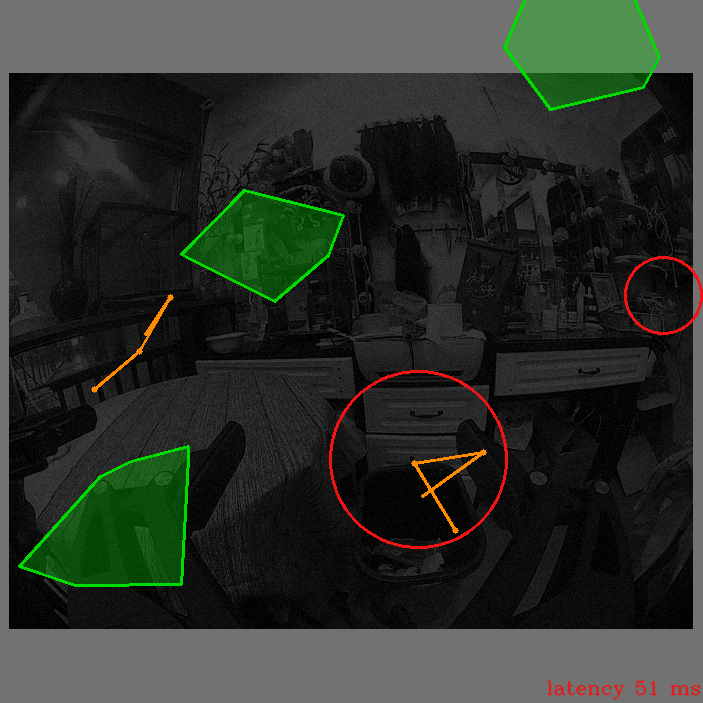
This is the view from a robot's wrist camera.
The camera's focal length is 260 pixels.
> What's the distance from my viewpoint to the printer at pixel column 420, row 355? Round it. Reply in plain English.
78 centimeters from the camera.
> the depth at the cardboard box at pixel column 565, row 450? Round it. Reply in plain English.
Depth: 79 centimeters.
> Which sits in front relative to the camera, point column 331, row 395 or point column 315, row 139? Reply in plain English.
Pretty sure it's point column 331, row 395.
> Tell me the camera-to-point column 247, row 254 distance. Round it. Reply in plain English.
Roughly 123 centimeters.
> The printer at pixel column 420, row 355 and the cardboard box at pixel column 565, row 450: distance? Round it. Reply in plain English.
83 centimeters
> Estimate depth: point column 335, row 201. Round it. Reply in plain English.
It's roughly 113 centimeters from the lens.
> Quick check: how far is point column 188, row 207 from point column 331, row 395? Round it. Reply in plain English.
Best guess: 164 centimeters.
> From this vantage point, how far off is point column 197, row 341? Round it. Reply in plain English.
I'd say 155 centimeters.
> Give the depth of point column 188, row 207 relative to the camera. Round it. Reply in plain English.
Its depth is about 138 centimeters.
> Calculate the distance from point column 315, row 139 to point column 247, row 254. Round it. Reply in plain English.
Straight line: 78 centimeters.
